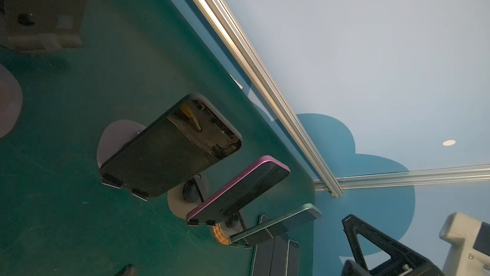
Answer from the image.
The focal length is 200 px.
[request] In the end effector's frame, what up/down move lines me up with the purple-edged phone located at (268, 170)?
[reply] Down 37 mm.
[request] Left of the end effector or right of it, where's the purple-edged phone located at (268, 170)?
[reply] Right.
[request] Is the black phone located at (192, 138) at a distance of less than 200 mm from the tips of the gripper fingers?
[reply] Yes.
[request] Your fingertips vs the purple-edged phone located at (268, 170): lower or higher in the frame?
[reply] Lower.
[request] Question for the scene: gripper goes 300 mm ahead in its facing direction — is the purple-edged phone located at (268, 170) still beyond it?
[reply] No.
